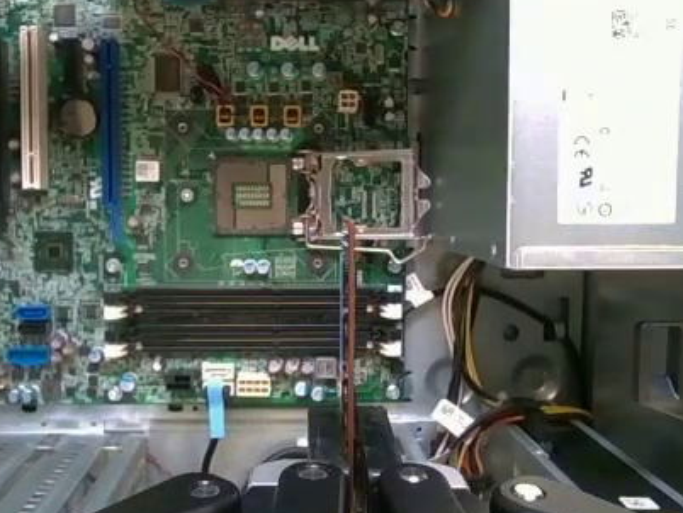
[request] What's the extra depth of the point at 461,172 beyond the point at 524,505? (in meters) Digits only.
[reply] 0.194
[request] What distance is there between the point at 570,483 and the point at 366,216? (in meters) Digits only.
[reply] 0.170
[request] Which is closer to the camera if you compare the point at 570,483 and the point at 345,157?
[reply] point at 570,483
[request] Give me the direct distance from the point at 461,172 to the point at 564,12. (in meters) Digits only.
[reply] 0.084
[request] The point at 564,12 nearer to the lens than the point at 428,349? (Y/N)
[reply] Y.
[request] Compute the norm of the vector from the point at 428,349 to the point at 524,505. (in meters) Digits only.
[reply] 0.294
